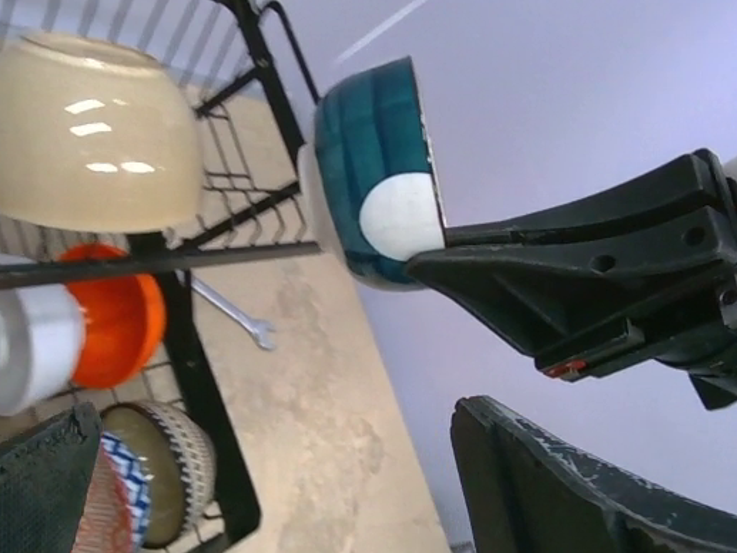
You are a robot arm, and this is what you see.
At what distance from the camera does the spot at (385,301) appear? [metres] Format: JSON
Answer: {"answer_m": 0.906}
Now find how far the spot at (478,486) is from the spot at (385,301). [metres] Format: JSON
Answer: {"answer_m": 0.766}
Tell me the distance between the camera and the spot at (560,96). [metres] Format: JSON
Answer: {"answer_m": 0.776}
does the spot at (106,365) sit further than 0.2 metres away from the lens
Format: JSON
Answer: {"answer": true}
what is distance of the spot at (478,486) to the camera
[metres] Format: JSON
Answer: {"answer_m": 0.140}
